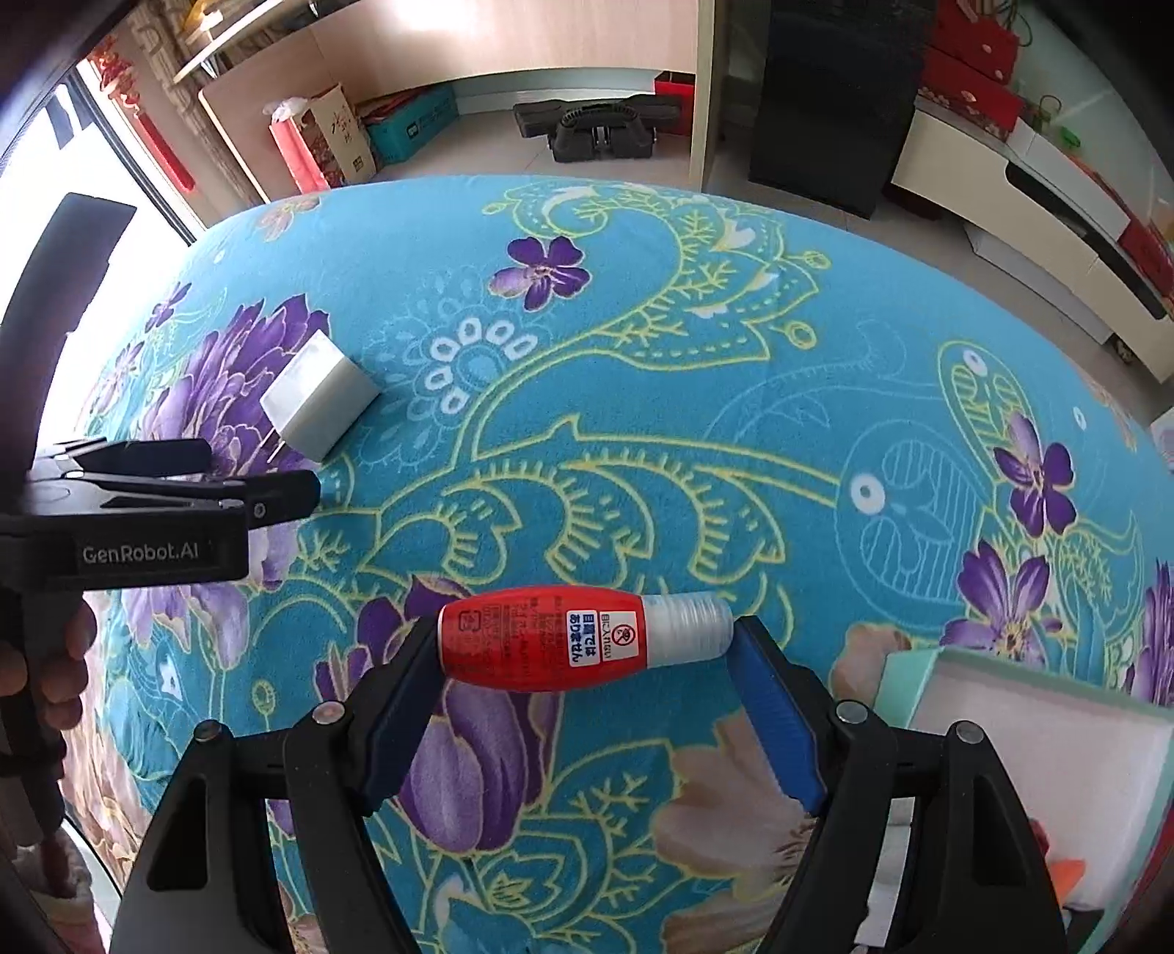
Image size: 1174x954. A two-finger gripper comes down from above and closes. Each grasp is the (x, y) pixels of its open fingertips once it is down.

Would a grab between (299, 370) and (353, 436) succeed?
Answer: Yes

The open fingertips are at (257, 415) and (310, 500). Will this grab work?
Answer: No

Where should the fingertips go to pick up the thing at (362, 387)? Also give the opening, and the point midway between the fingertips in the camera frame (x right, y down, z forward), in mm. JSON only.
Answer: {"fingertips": [[281, 460], [369, 348]], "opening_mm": 62, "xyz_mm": [-111, -43, 165]}

